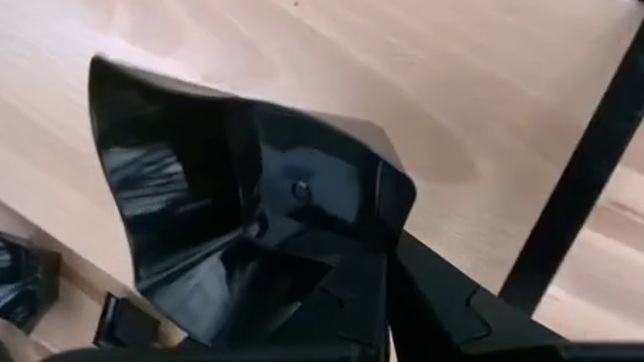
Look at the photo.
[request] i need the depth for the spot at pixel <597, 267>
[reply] about 28.4 centimetres
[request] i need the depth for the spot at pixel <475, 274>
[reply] about 16.6 centimetres
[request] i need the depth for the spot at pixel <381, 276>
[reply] about 7.9 centimetres
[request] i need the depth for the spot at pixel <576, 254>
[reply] about 28.8 centimetres
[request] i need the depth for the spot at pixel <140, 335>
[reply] about 43.6 centimetres
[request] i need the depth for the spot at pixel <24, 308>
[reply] about 47.1 centimetres
